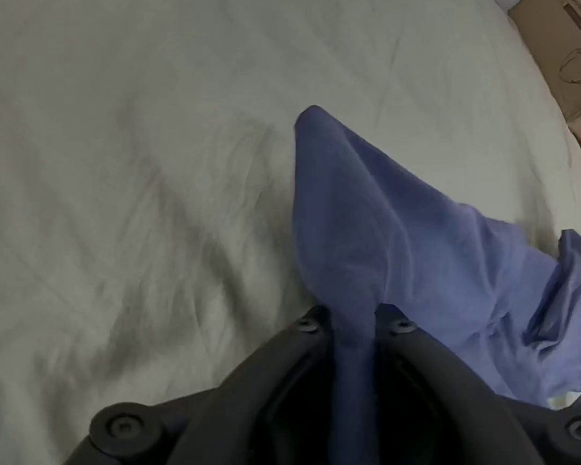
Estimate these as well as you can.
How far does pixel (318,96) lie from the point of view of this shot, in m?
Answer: 0.189 m.
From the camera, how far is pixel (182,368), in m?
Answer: 0.120 m.
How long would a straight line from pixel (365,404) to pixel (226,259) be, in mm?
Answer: 87 mm.
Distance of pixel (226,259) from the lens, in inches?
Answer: 5.6 in.
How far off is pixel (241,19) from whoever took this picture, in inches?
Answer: 7.0 in.
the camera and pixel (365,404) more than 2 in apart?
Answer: Yes.
